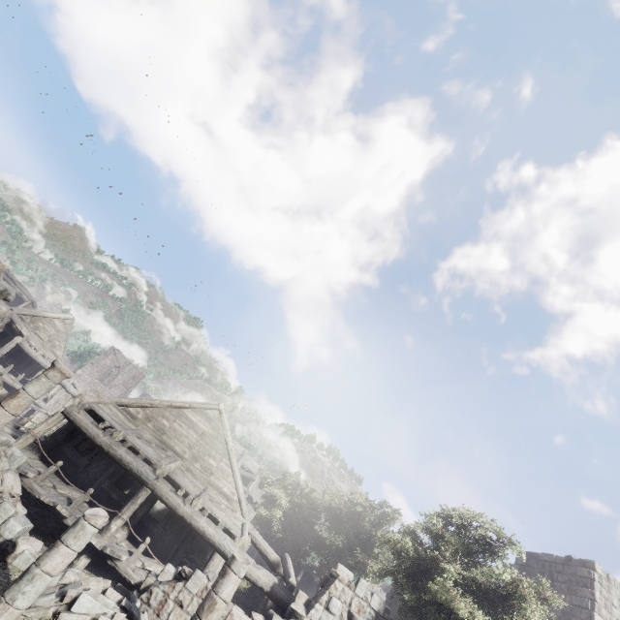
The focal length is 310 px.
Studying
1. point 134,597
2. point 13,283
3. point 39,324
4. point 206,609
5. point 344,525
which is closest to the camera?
point 206,609

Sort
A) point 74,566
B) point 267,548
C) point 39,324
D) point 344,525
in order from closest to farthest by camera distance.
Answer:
point 74,566, point 267,548, point 344,525, point 39,324

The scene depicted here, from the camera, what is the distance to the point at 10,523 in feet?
27.8

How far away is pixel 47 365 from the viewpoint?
25.1 metres

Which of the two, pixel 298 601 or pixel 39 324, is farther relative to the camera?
pixel 39 324

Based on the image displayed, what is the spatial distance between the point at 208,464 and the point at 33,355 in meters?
18.7

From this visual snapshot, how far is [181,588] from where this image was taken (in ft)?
29.3

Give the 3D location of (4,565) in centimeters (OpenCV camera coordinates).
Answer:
(-778, 650, 789)

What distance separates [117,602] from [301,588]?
3269 centimetres

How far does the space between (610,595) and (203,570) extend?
18.6 m

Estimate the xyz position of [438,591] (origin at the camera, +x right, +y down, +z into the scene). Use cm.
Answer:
(423, 928, 1023)

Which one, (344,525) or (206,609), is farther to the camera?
(344,525)

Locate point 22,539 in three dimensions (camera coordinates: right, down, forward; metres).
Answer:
(-7.94, 6.33, 8.57)

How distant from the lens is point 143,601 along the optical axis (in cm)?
859

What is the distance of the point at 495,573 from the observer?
11078mm

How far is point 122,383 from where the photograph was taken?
41031 millimetres

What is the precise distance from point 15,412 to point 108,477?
7183mm

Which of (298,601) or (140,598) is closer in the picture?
(140,598)

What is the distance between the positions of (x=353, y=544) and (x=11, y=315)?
29793 millimetres

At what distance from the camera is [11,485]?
353 inches

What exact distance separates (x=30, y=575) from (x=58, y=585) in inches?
93.7

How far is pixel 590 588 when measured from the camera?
14391 mm

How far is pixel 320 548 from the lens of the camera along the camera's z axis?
2286cm
